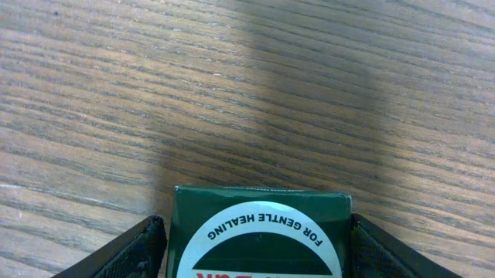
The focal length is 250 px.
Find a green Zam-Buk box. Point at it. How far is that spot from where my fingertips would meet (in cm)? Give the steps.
Where the fingertips would meet: pixel (246, 228), depth ≈ 9.5 cm
Green Zam-Buk box: pixel (251, 232), depth ≈ 8.2 cm
Ahead = object depth − fingertip depth = 8.2 − 9.5 = -1.3 cm
Right of the fingertips ≈ 0.2 cm
Down from the fingertips ≈ -0.3 cm
Straight-line distance = √(ahead² + right² + down²) = √((-1.3)² + 0.2² + (-0.3)²) = 1.3 cm
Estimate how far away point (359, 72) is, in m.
0.126
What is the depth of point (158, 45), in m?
0.125
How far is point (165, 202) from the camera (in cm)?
11.2
